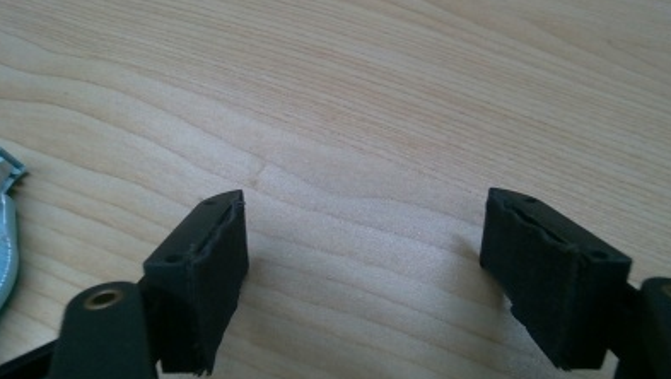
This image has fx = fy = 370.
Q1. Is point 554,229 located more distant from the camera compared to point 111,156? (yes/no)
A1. No.

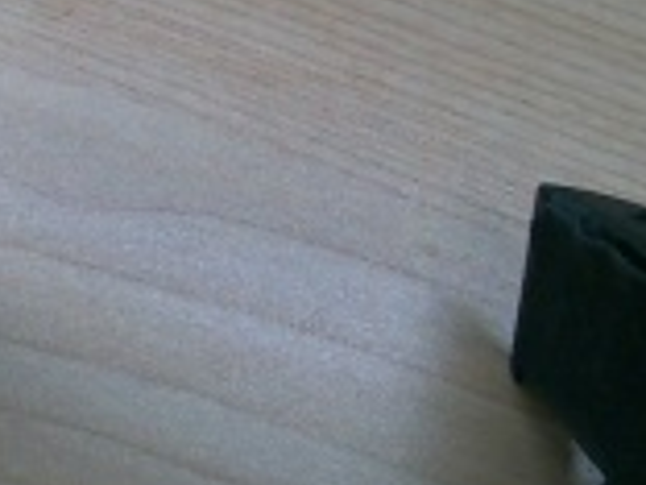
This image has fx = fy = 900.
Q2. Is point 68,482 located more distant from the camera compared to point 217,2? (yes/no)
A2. No.

